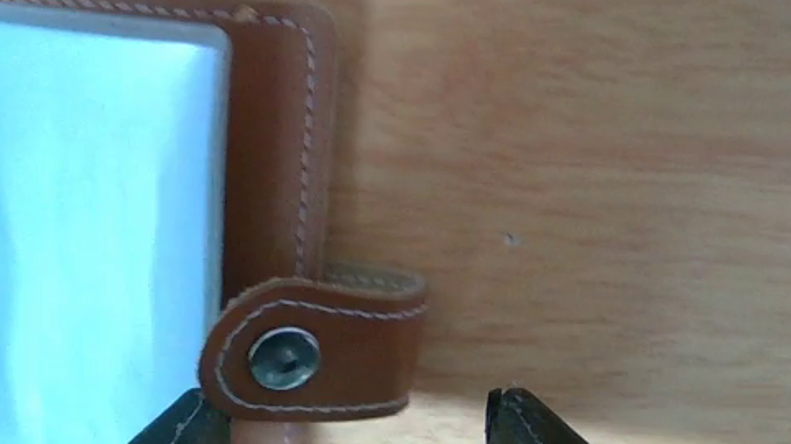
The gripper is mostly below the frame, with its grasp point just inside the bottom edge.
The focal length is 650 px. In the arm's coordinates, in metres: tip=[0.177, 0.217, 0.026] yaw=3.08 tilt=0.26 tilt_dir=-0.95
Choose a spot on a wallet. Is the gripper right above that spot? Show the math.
Wallet: at (313, 339)
Spot straight below the gripper: (359, 418)
Gap right in the image: about -0.006 m
Gap up in the image: about 0.014 m
Image right, in the arm's axes = (cos(yaw), sin(yaw)) = (cos(3.08), sin(3.08)) = (-0.998, 0.062)
Image up, in the arm's axes = (-sin(yaw), cos(yaw)) = (-0.062, -0.998)
Move = gap right * image right + gap up * image up = -0.006 * (-0.998, 0.062) + 0.014 * (-0.062, -0.998) = (0.005, -0.014) m
Target = tip + move = (0.177, 0.217) + (0.005, -0.014) = (0.182, 0.203) m
Length of the move = sqrt(0.005^2 + (-0.014)^2) = 0.015 m
Lined up (within 0.02 m)? 0.015 < 0.02, so yes
